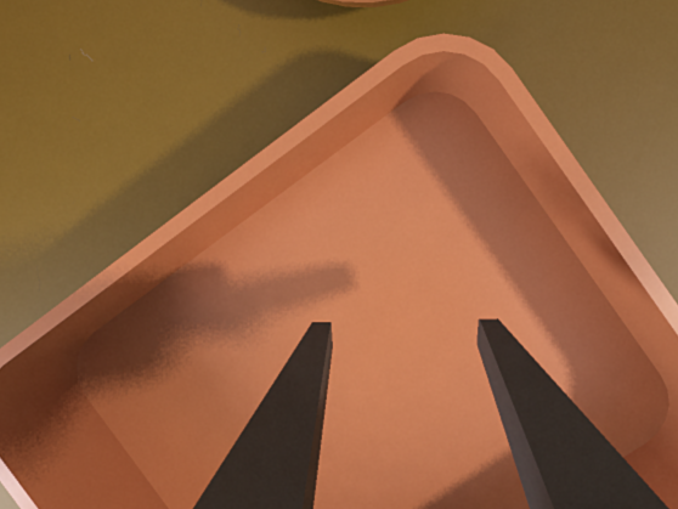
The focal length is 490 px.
<question>I'm wondering how far point (x=295, y=78) is from the bin located at (x=404, y=290). (Unit: inches) Round it. Tell me briefly.</question>
<answer>About 5 inches, straight-line.</answer>
<question>Say the depth of the bin located at (x=404, y=290). (Unit: inches) Round it. Answer in a sentence.</question>
<answer>The camera is 10 inches from the bin located at (x=404, y=290).</answer>
<question>how far away is point (x=639, y=52) from the camera in this shot
(Unit: inches) Round it. Tell me briefly.</question>
<answer>About 9 inches.</answer>
<question>What's the distance from my viewpoint to point (x=120, y=97) in inches? Round it. Tell me briefly.</question>
<answer>10 inches, roughly.</answer>
<question>Less than 7 inches between the lens and point (x=628, y=170)?</question>
<answer>No.</answer>
<question>What depth would a depth sensor at the camera report for point (x=295, y=78) in inches? Round it. Answer in a sentence.</question>
<answer>It's about 10 inches away.</answer>
<question>Could you estimate how far point (x=377, y=218) is from the camera in inches? Round it. Tell me briefly.</question>
<answer>10 inches or so.</answer>
